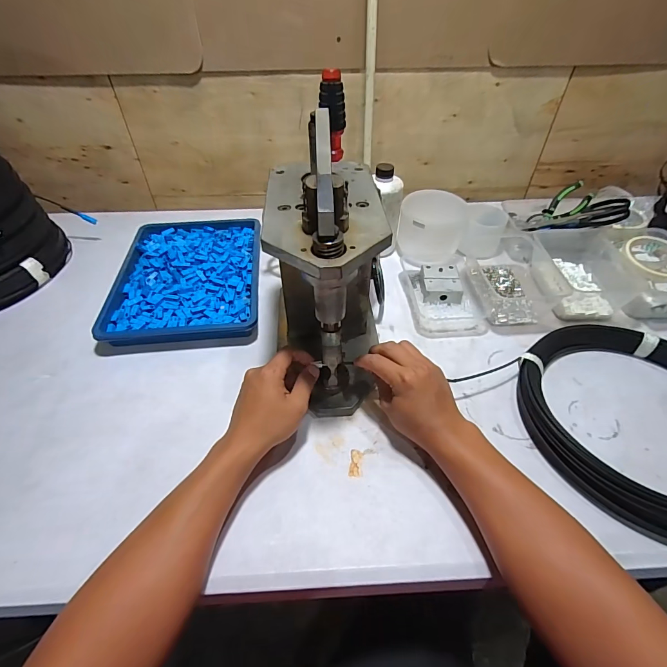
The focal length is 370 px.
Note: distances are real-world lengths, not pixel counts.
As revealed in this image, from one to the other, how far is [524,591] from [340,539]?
167mm

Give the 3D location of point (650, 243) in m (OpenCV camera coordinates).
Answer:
(0.551, -0.156, 0.635)

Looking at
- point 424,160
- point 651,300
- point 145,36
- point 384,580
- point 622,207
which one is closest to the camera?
point 384,580

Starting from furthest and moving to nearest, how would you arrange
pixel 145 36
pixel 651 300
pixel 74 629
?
1. pixel 145 36
2. pixel 651 300
3. pixel 74 629

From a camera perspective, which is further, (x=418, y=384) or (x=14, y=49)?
(x=14, y=49)

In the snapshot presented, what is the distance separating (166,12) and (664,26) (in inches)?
39.77

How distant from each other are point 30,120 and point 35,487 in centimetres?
80.6

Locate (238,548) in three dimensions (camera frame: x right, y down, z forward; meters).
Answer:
(-0.096, 0.217, 0.368)

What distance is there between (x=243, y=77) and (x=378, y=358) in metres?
0.70

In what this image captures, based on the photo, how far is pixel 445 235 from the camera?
2.260 feet

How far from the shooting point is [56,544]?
37.6cm

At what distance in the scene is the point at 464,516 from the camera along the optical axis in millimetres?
389

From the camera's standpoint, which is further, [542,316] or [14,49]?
[14,49]

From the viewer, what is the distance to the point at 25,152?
83.7 centimetres

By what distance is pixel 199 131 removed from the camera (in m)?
0.83

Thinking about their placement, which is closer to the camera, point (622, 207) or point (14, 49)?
point (622, 207)

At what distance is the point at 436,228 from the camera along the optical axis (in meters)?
0.69

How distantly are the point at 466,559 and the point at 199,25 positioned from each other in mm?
956

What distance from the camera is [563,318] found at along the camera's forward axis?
0.60 m

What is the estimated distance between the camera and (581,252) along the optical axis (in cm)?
69.1

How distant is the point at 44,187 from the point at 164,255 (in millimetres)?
507

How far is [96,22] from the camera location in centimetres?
69.1

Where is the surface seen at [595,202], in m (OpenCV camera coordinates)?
(0.507, -0.254, 0.708)
